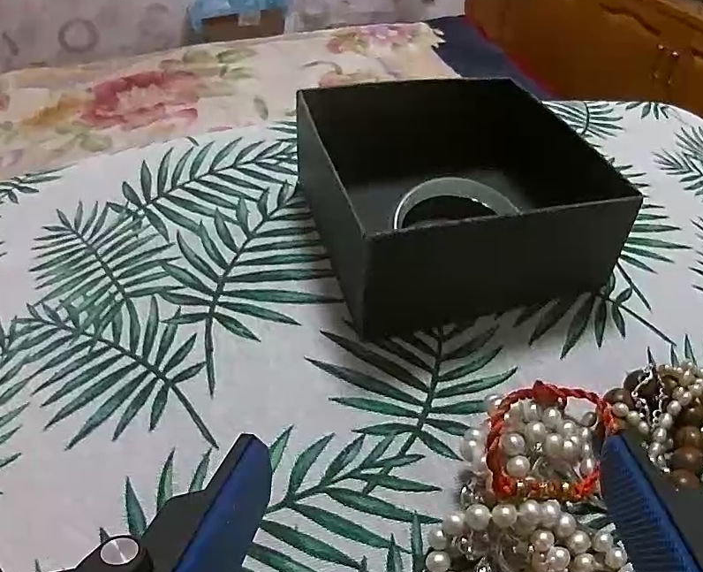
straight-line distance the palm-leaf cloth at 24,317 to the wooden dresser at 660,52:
1.602 meters
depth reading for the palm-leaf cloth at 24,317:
0.229 meters
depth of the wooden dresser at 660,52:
1.262 meters
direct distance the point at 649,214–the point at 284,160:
0.227 meters
